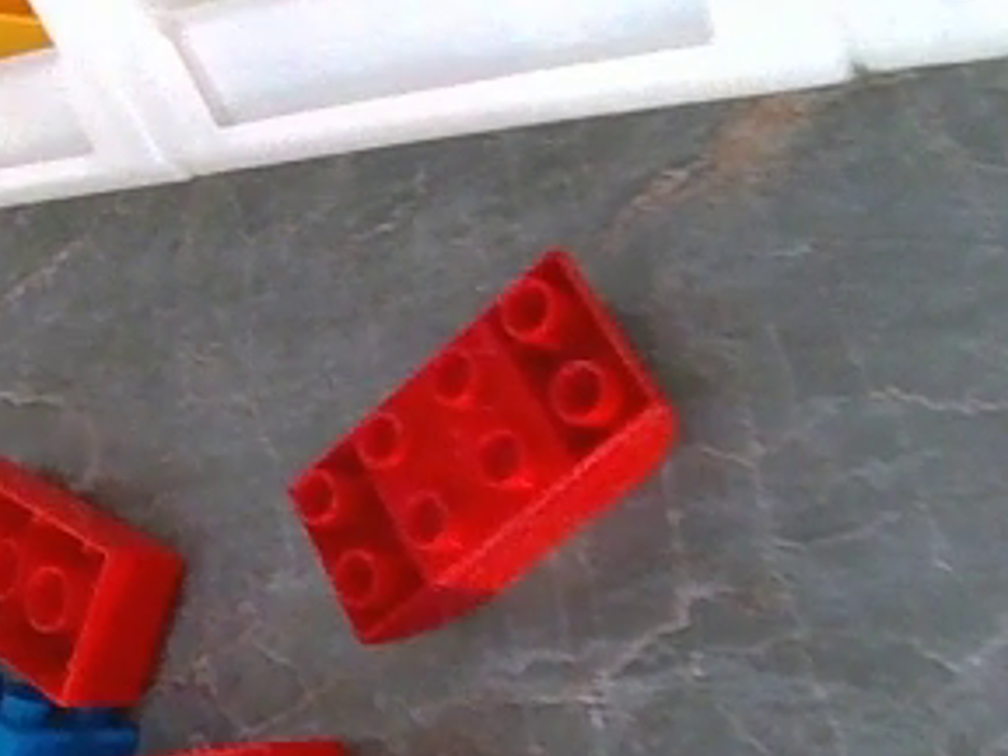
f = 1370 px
Q: Is the red lego seen at (540, 418) under 0.5 inches wide? (yes/no)
A: no
Q: To get to the red block seen at (40, 575) in this view, which way must the red lego seen at (540, 418) slide, left or right?
A: left
Q: To bring the red block seen at (40, 575) over to the red lego seen at (540, 418), does the robot need to move it down or up in the image?
A: up
